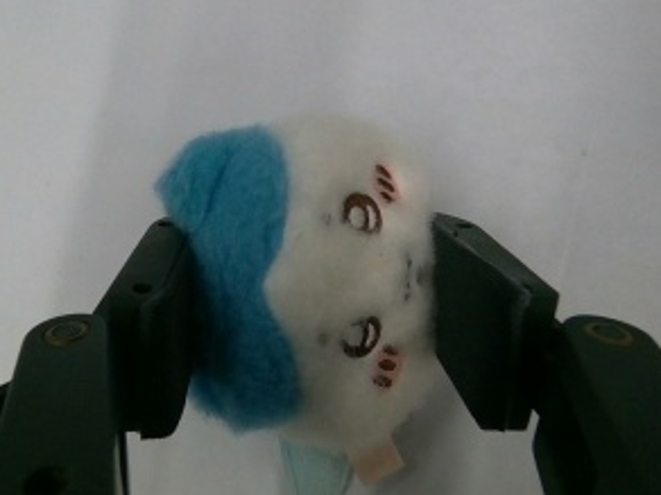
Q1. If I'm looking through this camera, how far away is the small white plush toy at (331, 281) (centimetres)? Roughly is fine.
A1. around 7cm

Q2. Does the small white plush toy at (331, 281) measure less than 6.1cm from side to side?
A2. yes

